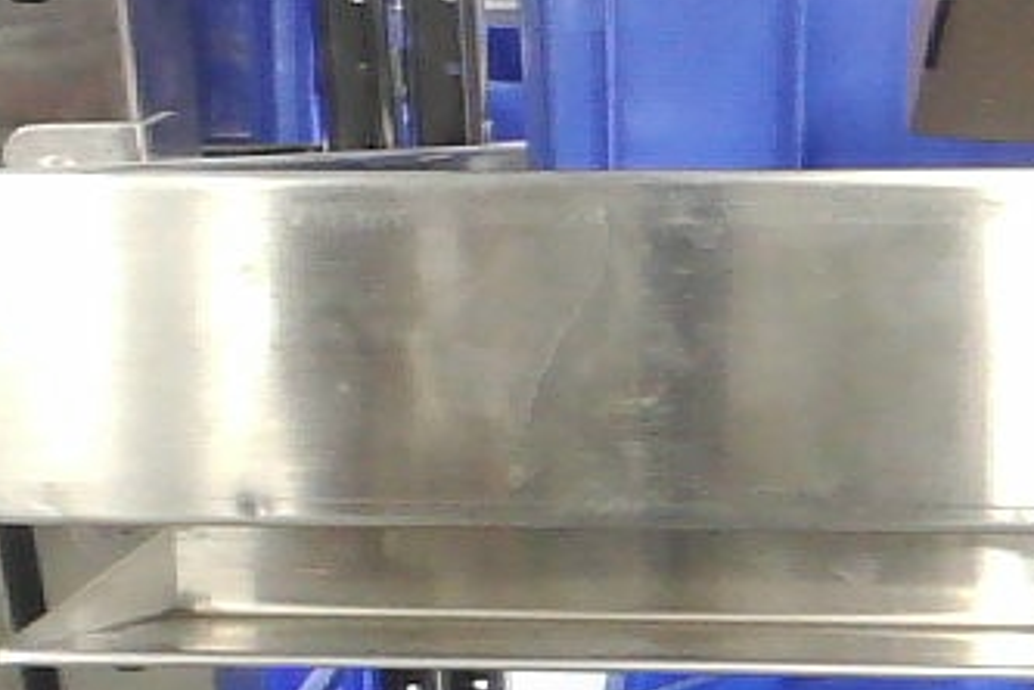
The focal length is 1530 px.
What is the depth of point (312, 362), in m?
0.30
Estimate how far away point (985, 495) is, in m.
0.30
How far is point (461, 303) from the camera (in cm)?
29.6
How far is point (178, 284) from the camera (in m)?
0.30
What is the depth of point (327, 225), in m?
0.29
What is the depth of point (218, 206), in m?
0.29
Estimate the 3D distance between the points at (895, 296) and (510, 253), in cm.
7.4
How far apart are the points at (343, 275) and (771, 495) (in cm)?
9.3
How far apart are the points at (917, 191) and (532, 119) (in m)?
0.32
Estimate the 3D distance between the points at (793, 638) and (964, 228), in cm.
9.8
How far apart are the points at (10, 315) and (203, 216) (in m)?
0.04
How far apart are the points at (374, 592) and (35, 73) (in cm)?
18.5
